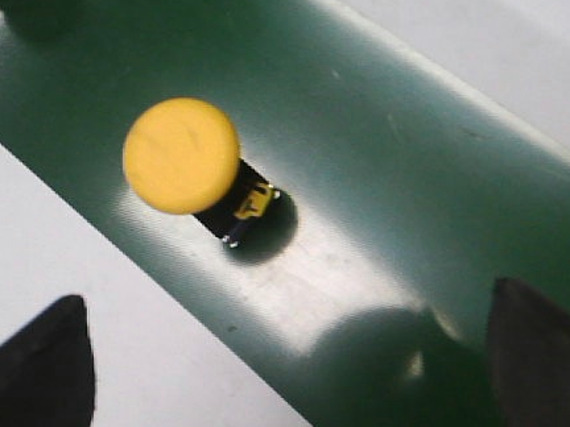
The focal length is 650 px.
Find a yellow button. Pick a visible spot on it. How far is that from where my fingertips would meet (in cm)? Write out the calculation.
Where the fingertips would meet: at (300, 338), depth ≈ 11.7 cm
Yellow button: at (180, 148), depth ≈ 16.4 cm
Ahead = object depth − fingertip depth = 16.4 − 11.7 = 4.7 cm
Right of the fingertips ≈ -2.9 cm
Down from the fingertips ≈ -3.5 cm
Straight-line distance = √(ahead² + right² + down²) = √(4.7² + (-2.9)² + (-3.5)²) = 6.5 cm
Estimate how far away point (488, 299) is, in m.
0.250
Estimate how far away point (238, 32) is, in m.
0.296
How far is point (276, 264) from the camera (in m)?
0.267
